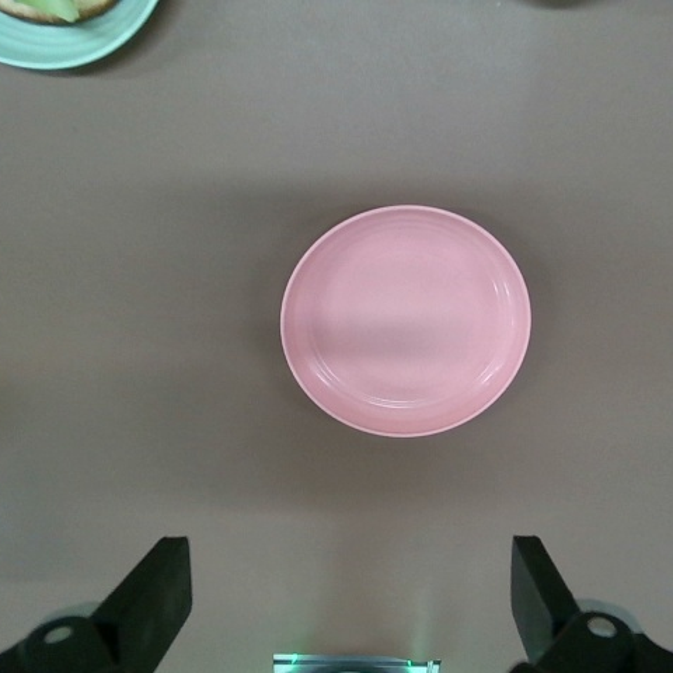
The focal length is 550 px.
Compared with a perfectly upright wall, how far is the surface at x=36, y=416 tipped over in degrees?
90
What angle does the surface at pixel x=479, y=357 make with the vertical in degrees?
70
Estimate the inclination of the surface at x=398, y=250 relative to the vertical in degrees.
87
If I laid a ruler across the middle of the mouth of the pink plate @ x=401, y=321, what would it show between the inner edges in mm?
186
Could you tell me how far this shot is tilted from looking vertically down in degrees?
23
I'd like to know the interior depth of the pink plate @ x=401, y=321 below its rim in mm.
19
